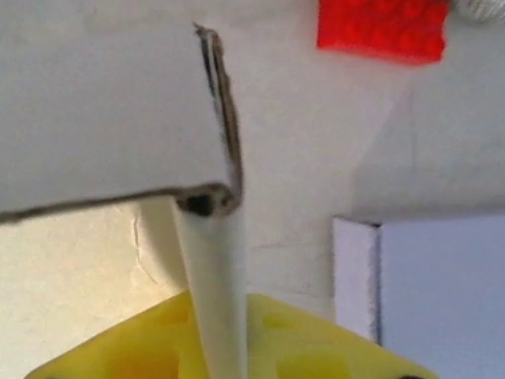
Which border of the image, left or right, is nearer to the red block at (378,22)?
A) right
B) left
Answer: A) right
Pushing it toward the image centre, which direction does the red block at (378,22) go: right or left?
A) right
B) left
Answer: B) left
